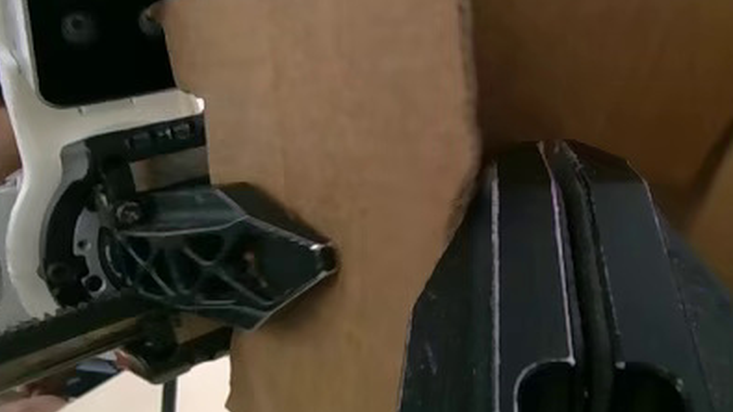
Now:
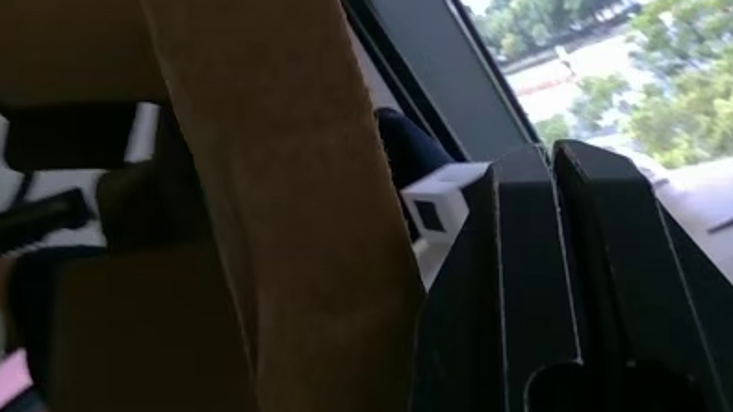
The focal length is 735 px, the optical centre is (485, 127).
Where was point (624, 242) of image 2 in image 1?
on the gripper
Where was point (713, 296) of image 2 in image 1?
on the gripper
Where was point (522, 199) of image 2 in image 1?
on the gripper
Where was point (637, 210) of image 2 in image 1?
on the gripper
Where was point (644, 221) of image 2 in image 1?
on the gripper
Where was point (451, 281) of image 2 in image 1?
on the gripper
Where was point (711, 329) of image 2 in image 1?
on the gripper
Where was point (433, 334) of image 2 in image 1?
on the gripper
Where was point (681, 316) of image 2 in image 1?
on the gripper
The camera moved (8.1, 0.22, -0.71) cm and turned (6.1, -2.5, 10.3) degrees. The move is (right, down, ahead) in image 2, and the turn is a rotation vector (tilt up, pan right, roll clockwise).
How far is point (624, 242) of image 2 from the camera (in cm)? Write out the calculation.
Match in image 1: it moves with the camera, so can't triangulate
Depth by eye ≈ 7.0 cm
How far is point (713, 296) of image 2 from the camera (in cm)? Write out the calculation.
Match in image 1: it moves with the camera, so can't triangulate
Depth by eye ≈ 6.7 cm
